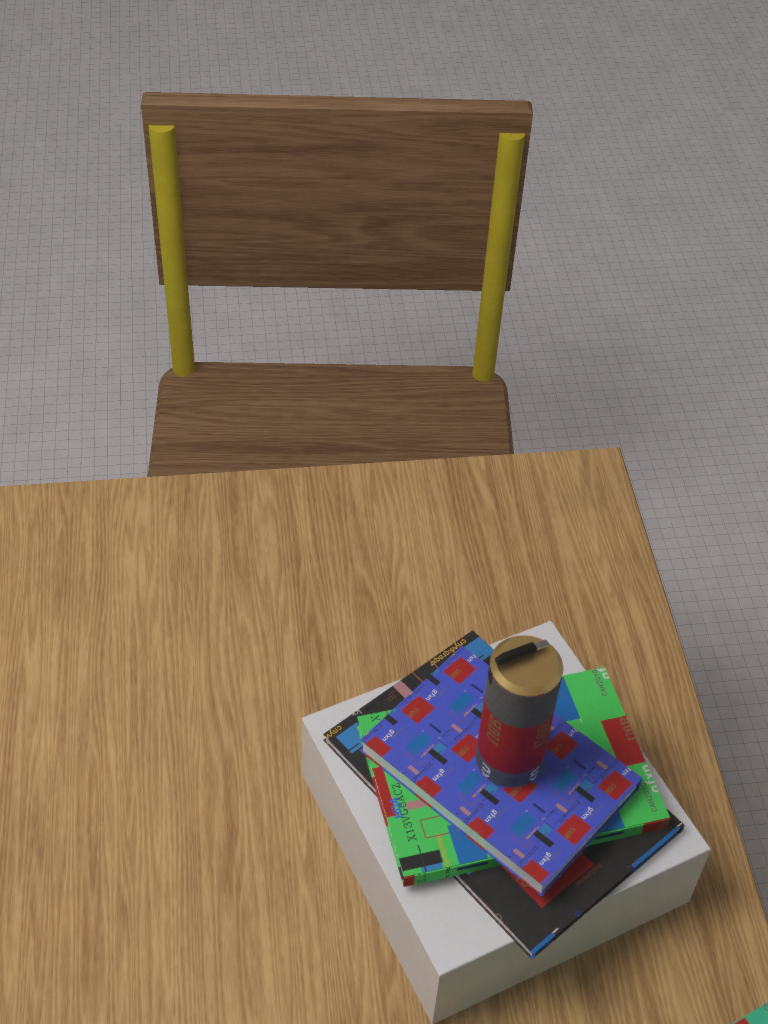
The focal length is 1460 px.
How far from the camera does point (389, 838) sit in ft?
3.722

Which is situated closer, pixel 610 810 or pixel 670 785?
pixel 610 810

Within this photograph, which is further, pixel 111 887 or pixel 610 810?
pixel 111 887

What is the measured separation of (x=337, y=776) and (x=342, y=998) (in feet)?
0.568

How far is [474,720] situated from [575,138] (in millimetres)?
2083

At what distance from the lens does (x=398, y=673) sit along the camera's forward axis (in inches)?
53.62

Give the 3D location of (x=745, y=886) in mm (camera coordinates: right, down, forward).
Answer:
(305, 316, 1231)

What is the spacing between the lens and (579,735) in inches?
45.89

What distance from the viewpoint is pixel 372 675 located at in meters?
1.359

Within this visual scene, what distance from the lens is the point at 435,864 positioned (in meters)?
1.105

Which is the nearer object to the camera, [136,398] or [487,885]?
[487,885]

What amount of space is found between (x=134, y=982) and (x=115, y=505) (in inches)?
20.03

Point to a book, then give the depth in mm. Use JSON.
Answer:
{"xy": [485, 809], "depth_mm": 1118}

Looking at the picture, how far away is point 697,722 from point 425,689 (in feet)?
0.978

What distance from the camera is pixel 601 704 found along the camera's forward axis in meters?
1.207

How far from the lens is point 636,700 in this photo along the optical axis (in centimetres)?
135.2

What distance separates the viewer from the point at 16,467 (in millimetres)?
2344

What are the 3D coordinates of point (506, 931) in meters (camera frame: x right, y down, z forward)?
(0.092, 0.316, 1.097)
